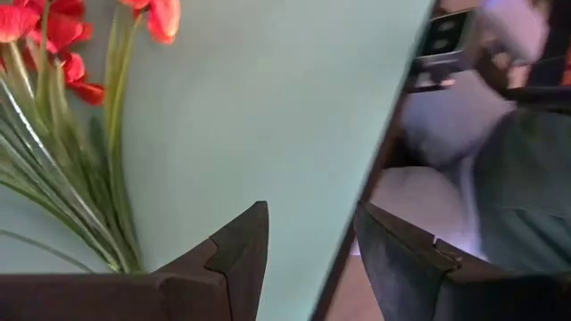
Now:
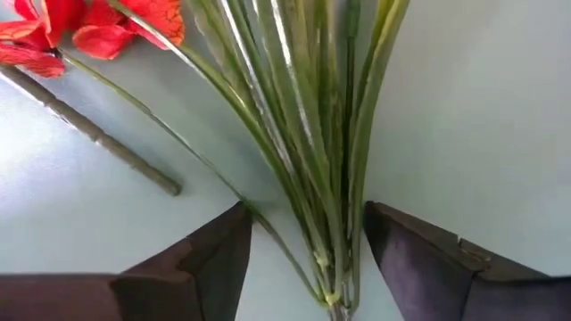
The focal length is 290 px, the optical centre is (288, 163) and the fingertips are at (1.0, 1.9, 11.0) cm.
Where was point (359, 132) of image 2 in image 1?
[114, 173]
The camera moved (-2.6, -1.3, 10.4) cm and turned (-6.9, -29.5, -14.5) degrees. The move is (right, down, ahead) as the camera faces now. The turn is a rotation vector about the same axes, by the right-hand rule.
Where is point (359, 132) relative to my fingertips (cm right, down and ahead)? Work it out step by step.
Match in image 1: (114, 173)
Lens distortion: small
With the camera's turn undone = (114, 173) rotated by (6.9, 29.5, 14.5) degrees = (285, 118)
Parallax in x = 285 − 359 = -74 px
Pixels from centre = 285 − 288 = -3 px
Depth = (focal length × move right − pixels from centre × move ahead) ÷ parallax = (290 × (-2.6) − (-3) × 10.4) ÷ (-74) = (-754 − (-31.2)) ÷ (-74) = -722.8 ÷ (-74) = 9.8 cm
Right of the camera = (x − centre x) × depth ÷ focal length = (359 − 288) × 9.8 ÷ 290 = 2.4 cm
Down from the camera = (y − centre y) × depth ÷ focal length = (132 − 163) × 9.8 ÷ 290 = -1.0 cm
From the fingertips = (right, down, depth) − fingertips = (2.4, -1.0, 9.8) − (1.0, 1.9, 11.0) = (1.4, -2.9, -1.2) cm
Between the fingers? no
